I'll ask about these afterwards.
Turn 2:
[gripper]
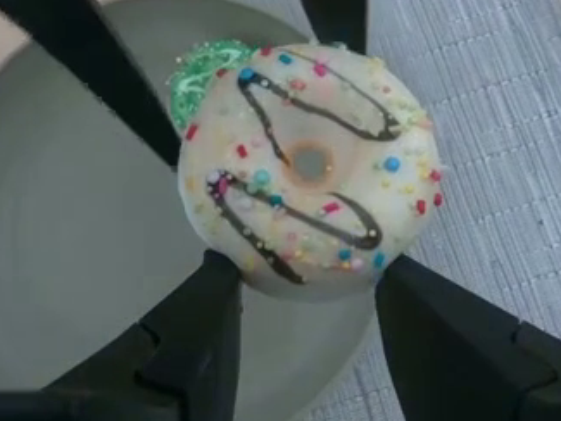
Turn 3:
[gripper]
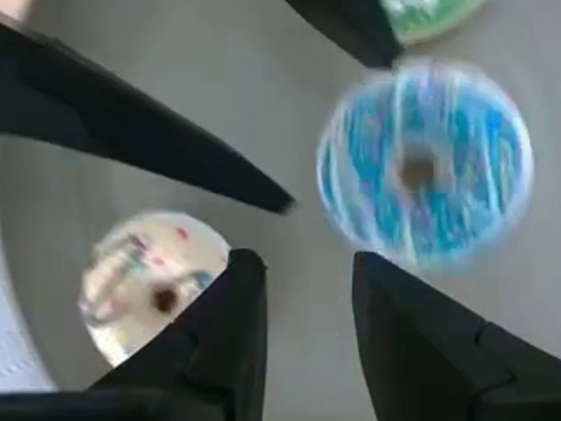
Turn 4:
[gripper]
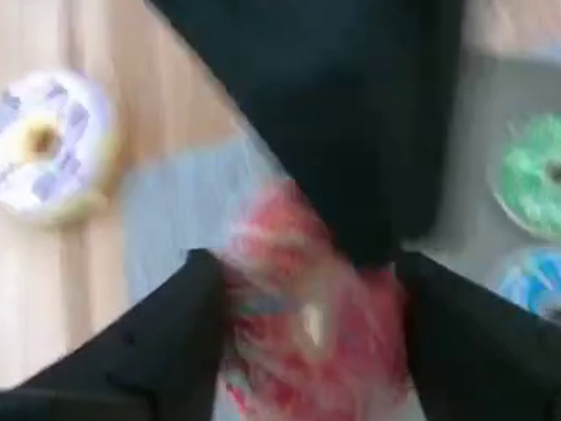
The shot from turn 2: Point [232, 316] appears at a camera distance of 9 centimetres.
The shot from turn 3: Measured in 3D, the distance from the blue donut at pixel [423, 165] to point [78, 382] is 11 centimetres.
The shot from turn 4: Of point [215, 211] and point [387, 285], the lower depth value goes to point [387, 285].
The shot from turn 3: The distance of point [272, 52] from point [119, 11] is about 5 centimetres.
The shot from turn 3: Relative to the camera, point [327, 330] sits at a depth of 16 centimetres.
